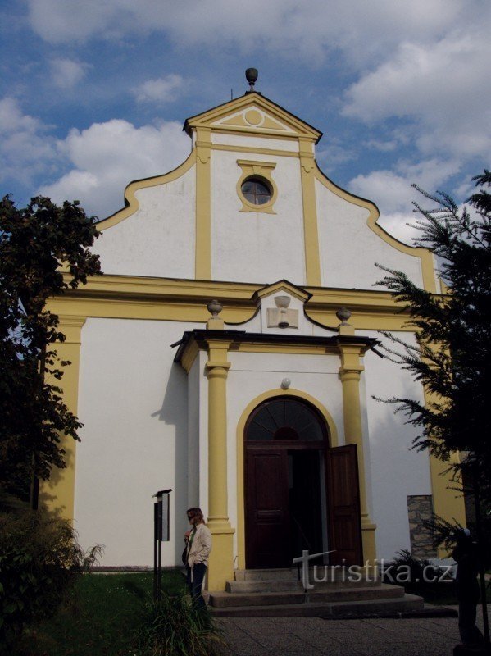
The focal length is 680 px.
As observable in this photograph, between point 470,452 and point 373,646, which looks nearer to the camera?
point 470,452

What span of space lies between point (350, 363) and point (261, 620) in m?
5.36

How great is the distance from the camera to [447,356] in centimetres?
620

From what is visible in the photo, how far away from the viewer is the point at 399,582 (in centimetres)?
1334

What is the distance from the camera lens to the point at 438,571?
1355 cm

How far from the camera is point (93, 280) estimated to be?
15641mm

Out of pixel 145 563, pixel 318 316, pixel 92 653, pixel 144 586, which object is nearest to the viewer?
pixel 92 653

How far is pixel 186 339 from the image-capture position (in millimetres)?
13906

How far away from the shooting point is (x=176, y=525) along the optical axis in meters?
14.5

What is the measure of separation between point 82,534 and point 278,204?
922 cm

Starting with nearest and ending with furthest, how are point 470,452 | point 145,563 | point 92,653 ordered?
point 470,452, point 92,653, point 145,563

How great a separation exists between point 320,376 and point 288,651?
6.26 metres

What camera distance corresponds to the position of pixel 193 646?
7215 mm

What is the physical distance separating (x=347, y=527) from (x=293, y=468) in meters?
3.13

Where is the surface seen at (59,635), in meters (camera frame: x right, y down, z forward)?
(-2.27, 3.76, 8.30)

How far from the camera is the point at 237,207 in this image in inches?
677

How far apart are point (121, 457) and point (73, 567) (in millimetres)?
7460

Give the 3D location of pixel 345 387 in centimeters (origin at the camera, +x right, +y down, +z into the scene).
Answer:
(201, 119, 1362)

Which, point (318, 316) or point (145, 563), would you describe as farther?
point (318, 316)

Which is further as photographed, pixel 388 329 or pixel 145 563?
pixel 388 329

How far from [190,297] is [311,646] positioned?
30.0 feet

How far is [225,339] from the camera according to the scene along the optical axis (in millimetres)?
12945

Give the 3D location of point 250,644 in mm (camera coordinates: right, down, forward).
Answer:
(62, 3993, 8562)
